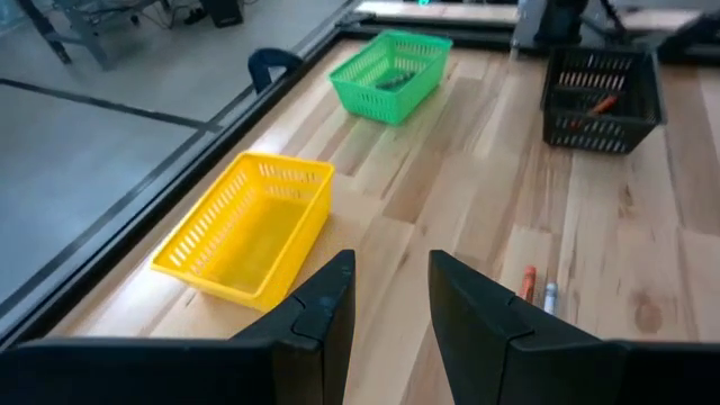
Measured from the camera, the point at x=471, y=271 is 9 cm away.
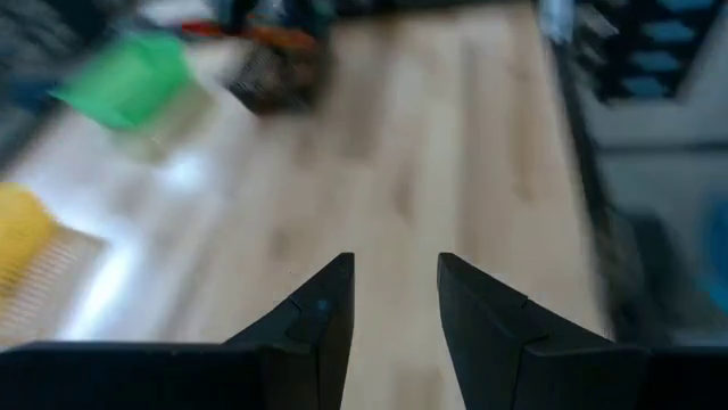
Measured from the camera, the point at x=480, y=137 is 37 cm away.
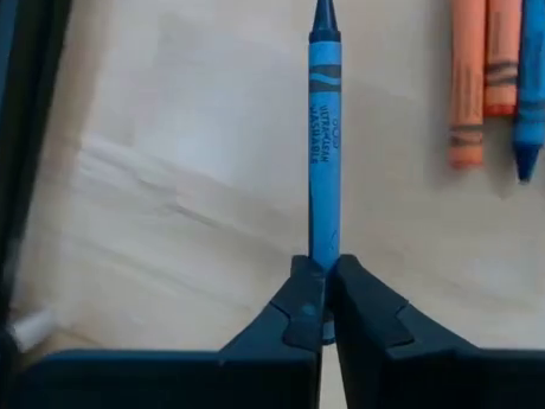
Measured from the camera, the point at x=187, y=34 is 12 cm away.
